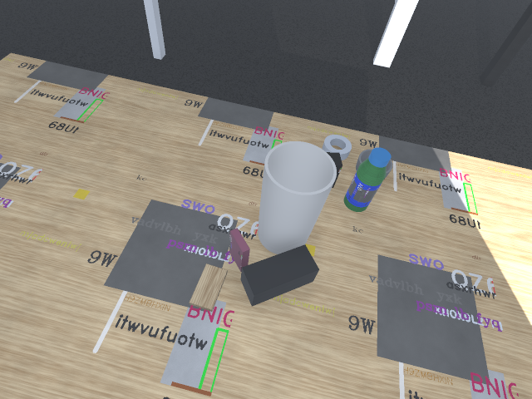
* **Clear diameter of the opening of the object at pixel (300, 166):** 0.08 meters
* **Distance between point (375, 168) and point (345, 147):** 0.16 meters
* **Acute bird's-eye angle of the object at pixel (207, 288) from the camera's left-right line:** 74 degrees
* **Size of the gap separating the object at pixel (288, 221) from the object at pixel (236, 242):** 0.04 meters
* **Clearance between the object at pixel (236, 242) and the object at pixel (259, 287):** 0.01 meters
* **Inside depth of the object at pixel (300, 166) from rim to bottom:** 0.16 meters
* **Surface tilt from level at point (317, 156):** 89 degrees
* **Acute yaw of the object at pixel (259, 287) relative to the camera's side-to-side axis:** 24 degrees
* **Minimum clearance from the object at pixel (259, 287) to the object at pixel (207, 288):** 0.02 meters
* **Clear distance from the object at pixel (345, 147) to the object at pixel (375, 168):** 0.08 meters
